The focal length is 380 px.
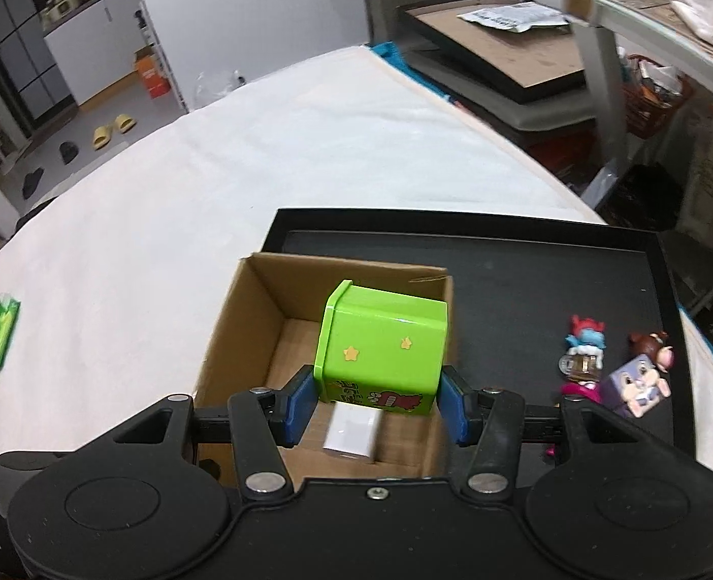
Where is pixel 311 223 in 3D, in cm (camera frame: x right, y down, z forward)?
(-4.8, -6.9, 39.4)

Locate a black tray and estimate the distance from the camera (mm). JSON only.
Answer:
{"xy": [519, 272], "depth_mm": 340}

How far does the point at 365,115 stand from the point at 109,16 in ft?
8.07

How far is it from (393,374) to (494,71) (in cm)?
59.2

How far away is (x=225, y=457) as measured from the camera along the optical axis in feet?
0.82

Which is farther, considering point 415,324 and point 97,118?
point 97,118

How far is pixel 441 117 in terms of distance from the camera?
0.48 meters

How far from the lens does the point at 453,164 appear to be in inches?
17.02

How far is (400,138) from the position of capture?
0.48 m

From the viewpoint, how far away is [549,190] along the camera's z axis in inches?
15.15

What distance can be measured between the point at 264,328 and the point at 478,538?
0.908ft

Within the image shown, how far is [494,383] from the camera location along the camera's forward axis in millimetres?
293

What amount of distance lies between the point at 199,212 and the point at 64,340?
256mm

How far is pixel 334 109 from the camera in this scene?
539 mm

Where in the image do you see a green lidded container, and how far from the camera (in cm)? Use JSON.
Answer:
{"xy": [385, 347], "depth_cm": 12.1}

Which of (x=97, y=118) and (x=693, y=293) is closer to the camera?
(x=693, y=293)

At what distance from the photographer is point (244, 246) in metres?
0.42

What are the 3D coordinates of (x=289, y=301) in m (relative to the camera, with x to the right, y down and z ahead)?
(-0.057, 0.010, 0.315)
